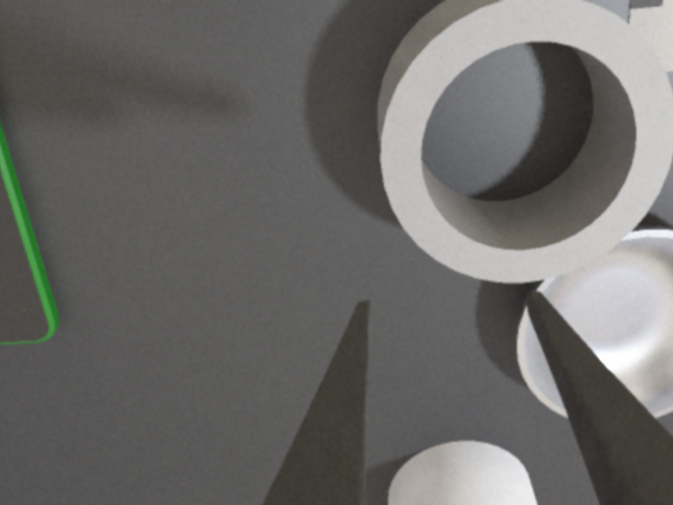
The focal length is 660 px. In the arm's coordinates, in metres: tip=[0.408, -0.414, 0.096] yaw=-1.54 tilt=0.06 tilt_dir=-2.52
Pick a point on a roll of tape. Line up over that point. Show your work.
Roll of tape: pixel (581, 192)
Spot straight below the gripper: (419, 175)
Error right in the image ≈ 0.066 m
Error up in the image ≈ -0.021 m
Image right, in the arm's axes = (cos(yaw), sin(yaw)) = (cos(-1.54), sin(-1.54)) = (0.031, -1.000)
Image up, in the arm's axes = (-sin(yaw), cos(yaw)) = (1.000, 0.031)
Move = error right × image right + error up × image up = 0.066 × (0.031, -1.000) + (-0.021) × (1.000, 0.031) = (-0.019, -0.067) m
New position = tip + move = (0.408, -0.414) + (-0.019, -0.067) = (0.389, -0.481) m
Length of the move = √((-0.019)² + (-0.067)²) = 0.070 m
Lined up to begin with (within 0.02 m)? 0.070 ≥ 0.02, so no
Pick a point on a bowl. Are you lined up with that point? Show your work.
Bowl: pixel (647, 317)
Spot straight below the gripper: (419, 175)
Error right in the image ≈ 0.110 m
Error up in the image ≈ -0.097 m
Image right, in the arm's axes = (cos(yaw), sin(yaw)) = (cos(-1.54), sin(-1.54)) = (0.031, -1.000)
Image up, in the arm's axes = (-sin(yaw), cos(yaw)) = (1.000, 0.031)
Move = error right × image right + error up × image up = 0.110 × (0.031, -1.000) + (-0.097) × (1.000, 0.031) = (-0.094, -0.113) m
New position = tip + move = (0.408, -0.414) + (-0.094, -0.113) = (0.314, -0.527) m
Length of the move = √((-0.094)² + (-0.113)²) = 0.147 m
Lined up (within 0.02 m)? 0.147 ≥ 0.02, so no
